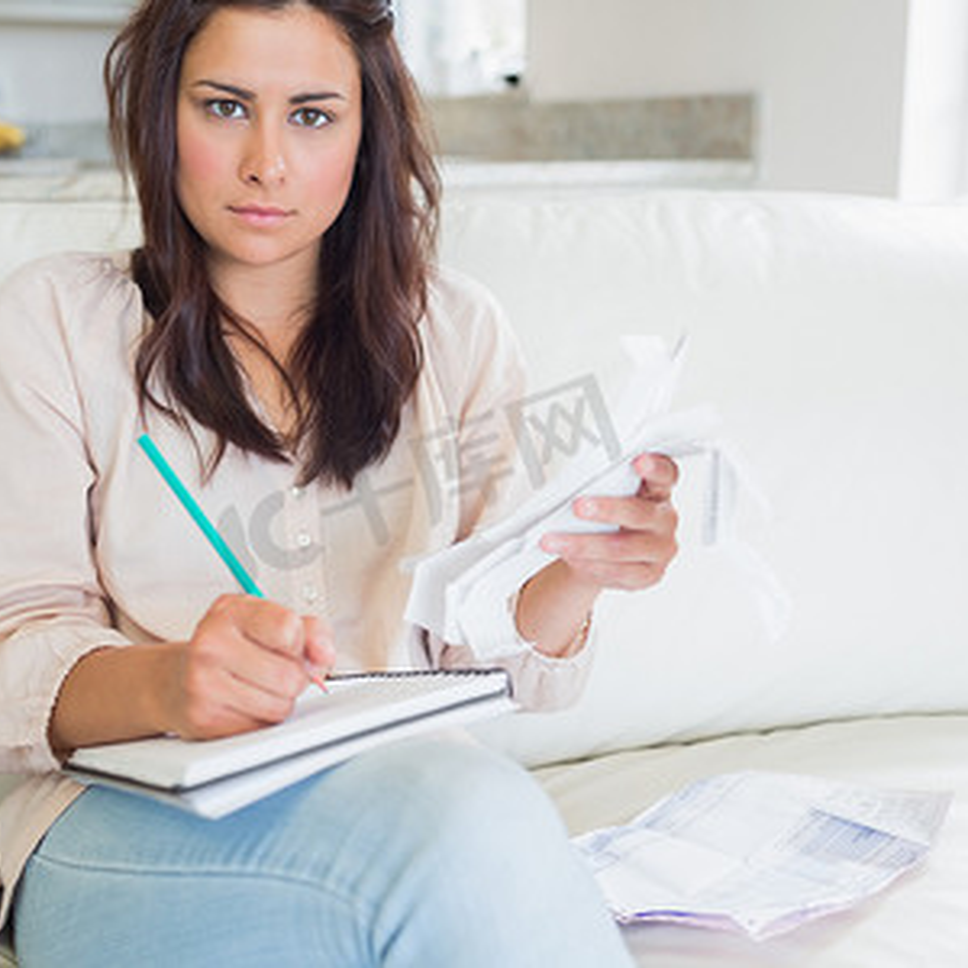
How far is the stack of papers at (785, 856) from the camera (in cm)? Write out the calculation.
Edges: (578, 837), (906, 875)
Actual size ~ 24.5 cm
Size in the image = sqrt((906 - 578)**2 + (875 - 837)**2) = 330 px
Focal length ~ 1510 px
Depth = focal length * actual size / size in the image = 1510 * 24.5 / 330 = 112.1 cm
